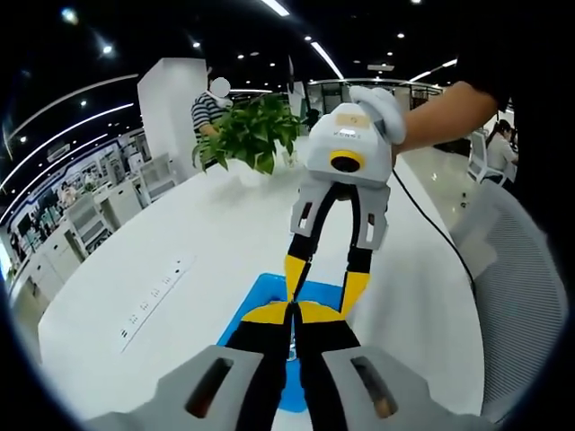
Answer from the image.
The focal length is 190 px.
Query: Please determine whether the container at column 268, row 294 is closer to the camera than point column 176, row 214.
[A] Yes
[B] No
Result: A
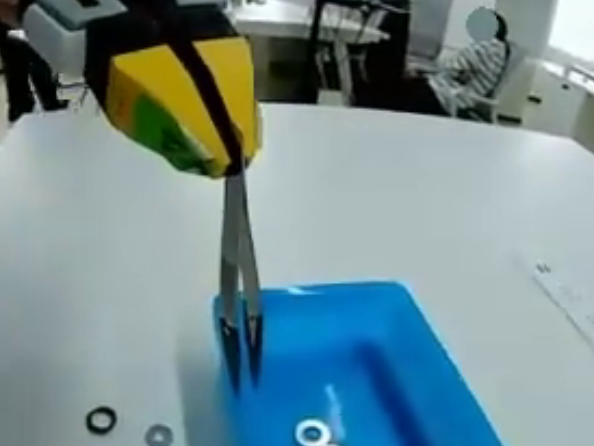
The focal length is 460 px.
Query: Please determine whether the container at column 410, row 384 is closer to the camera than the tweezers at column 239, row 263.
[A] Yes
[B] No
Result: B
